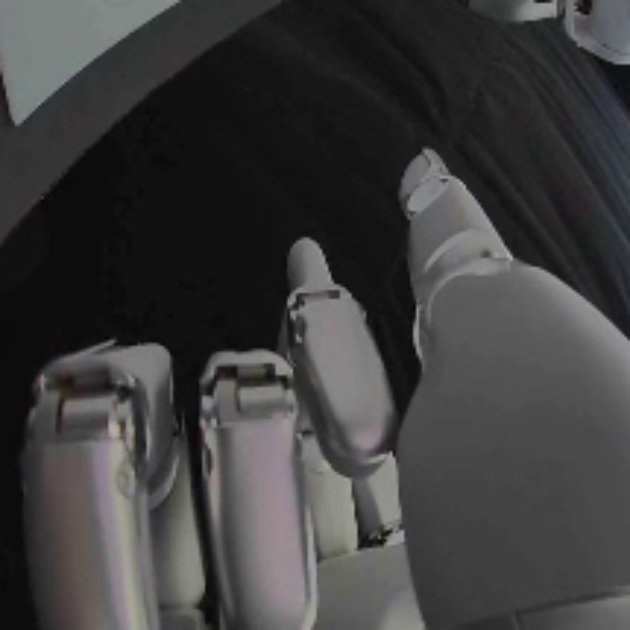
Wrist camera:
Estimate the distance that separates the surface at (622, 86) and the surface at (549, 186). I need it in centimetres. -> Approximately 227.0 cm.
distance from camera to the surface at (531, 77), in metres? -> Close to 1.447 m.
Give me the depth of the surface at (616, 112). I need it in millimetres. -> That's 2034 mm.
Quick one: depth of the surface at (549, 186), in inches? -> It's about 48.5 in away.
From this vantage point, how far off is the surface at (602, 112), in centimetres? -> About 184.4 cm.
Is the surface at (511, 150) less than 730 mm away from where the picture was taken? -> No.
